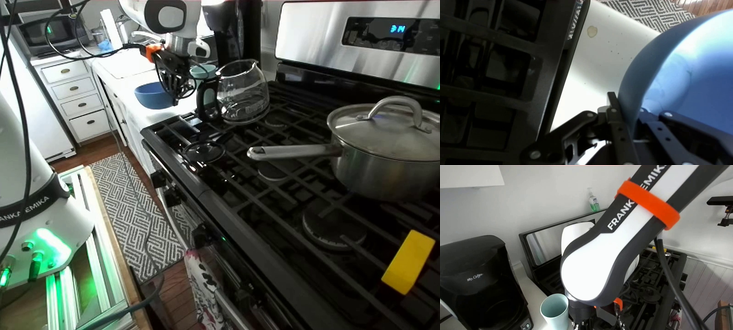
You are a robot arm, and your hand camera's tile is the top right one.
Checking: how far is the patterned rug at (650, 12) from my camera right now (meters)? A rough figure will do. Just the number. 1.24
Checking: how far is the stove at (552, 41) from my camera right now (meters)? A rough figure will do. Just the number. 0.15
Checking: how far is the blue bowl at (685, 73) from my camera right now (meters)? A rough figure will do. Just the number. 0.20
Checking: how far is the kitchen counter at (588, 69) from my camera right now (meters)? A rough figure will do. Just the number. 0.20
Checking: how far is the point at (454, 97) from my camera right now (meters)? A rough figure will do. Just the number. 0.13
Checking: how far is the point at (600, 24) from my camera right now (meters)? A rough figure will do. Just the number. 0.19
